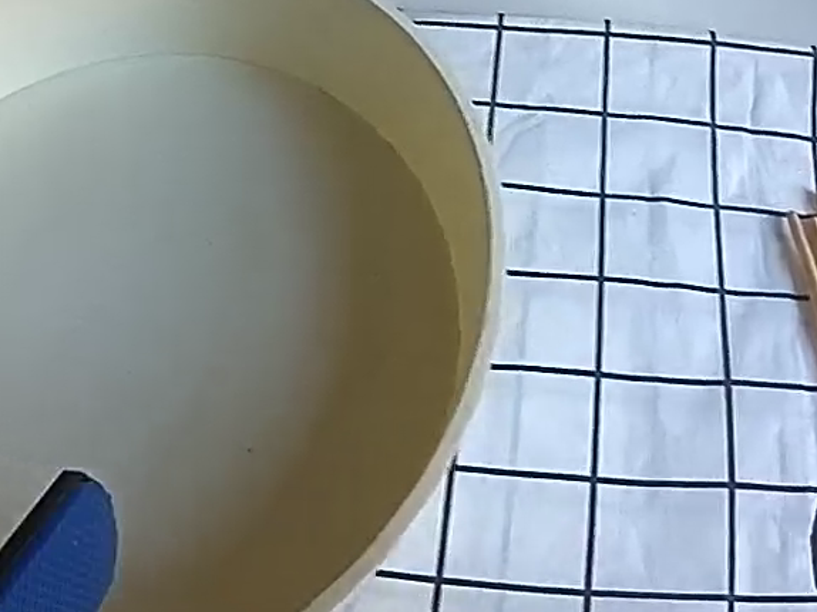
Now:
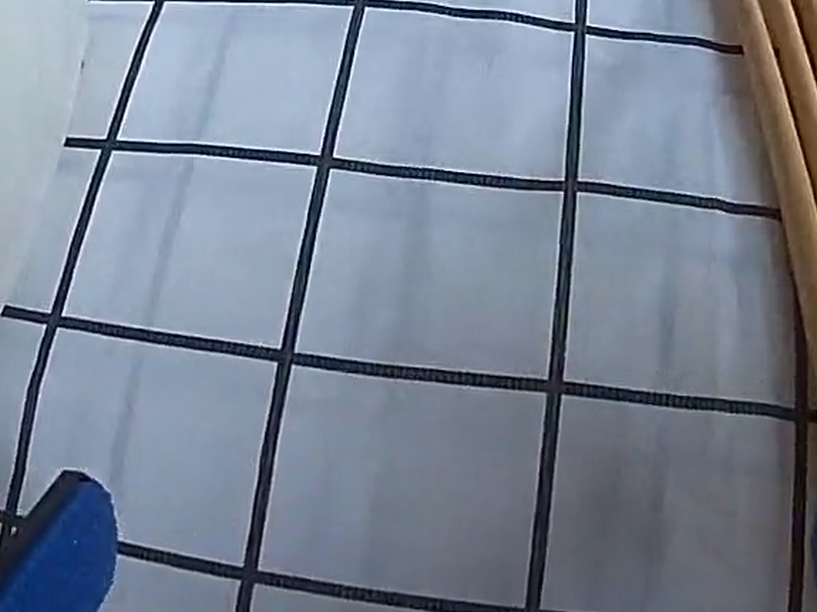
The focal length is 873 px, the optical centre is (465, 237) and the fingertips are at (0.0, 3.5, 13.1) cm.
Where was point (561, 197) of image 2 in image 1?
[725, 389]
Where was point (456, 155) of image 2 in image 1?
[668, 370]
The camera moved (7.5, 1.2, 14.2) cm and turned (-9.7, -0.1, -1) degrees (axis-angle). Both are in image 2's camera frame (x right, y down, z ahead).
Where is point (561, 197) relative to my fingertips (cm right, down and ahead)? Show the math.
Match in image 1: (725, 389)
Lens distortion: too large to triangulate
Depth by eye ≈ 16.5 cm
Right of the camera = (x − centre x) × depth ÷ focal length = (561 − 465) × 16.5 ÷ 873 = 1.8 cm
Down from the camera = (y − centre y) × depth ÷ focal length = (197 − 237) × 16.5 ÷ 873 = -0.8 cm
Offset = (right, down, depth) − fingertips = (1.8, -0.8, 16.5) − (0.0, 3.5, 13.1) = (1.8, -4.3, 3.4) cm
If I closed now, would that point be between the fingertips? no
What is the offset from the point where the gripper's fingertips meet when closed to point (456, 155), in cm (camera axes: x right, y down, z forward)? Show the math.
Match in image 1: (668, 370)
Lens distortion: small
Corrected for the turn = (668, 370) rotated by (9.7, 0.1, 1) degrees = (666, 225)
Disparity in x = 666 − 456 = 210 px
Pixels from centre = 666 − 465 = 201 px
Depth = (focal length × move right − pixels from centre × move ahead) ÷ disparity = (873 × 7.5 − 201 × 14.2) ÷ 210 = (6547.5 − 2854.2) ÷ 210 = 3693.3 ÷ 210 = 17.6 cm
Right of the camera = (x − centre x) × depth ÷ focal length = (456 − 465) × 17.6 ÷ 873 = -0.2 cm
Down from the camera = (y − centre y) × depth ÷ focal length = (155 − 237) × 17.6 ÷ 873 = -1.7 cm
Offset = (right, down, depth) − fingertips = (-0.2, -1.7, 17.6) − (0.0, 3.5, 13.1) = (-0.2, -5.2, 4.5) cm
If I closed now, would that point be between the fingertips? no
